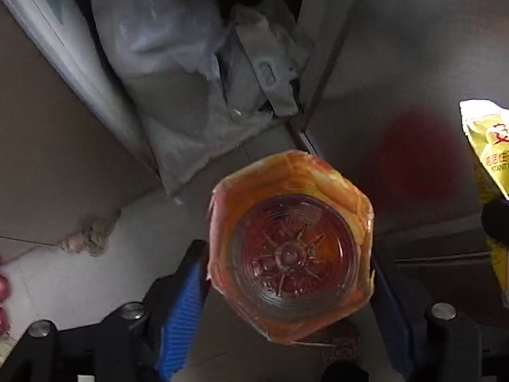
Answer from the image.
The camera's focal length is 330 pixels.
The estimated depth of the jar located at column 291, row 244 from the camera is 8.9 cm.
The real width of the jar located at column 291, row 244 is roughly 4.7 cm.
